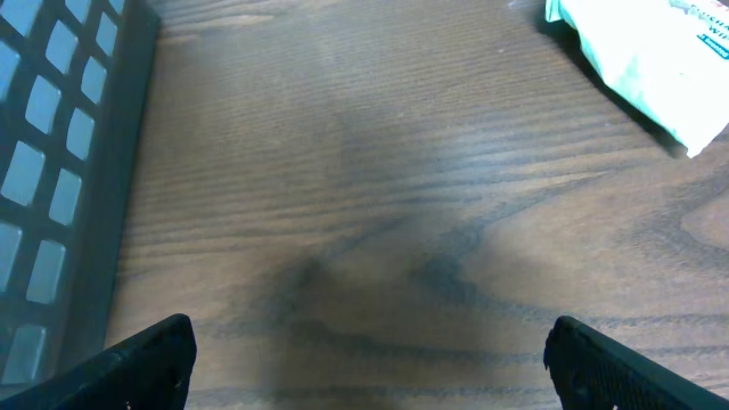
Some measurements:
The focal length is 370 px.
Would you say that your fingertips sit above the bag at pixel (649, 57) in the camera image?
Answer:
No.
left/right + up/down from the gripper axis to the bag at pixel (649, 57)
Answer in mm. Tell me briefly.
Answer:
It's 140 mm right and 58 mm up.
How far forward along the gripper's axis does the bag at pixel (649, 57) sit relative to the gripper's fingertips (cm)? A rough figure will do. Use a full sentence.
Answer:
Moving straight along its axis, the tool tip reaches the level of the bag at pixel (649, 57) after 12 cm.
